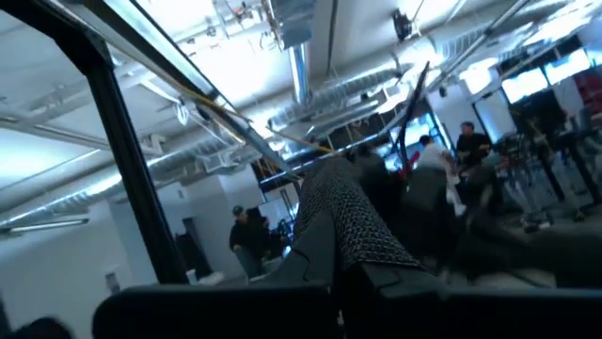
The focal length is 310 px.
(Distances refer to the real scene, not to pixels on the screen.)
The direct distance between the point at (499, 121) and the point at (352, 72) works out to 8 feet.
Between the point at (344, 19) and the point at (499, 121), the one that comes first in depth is the point at (344, 19).
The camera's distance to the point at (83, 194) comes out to 14 feet.
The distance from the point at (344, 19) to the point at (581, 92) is 11 feet.
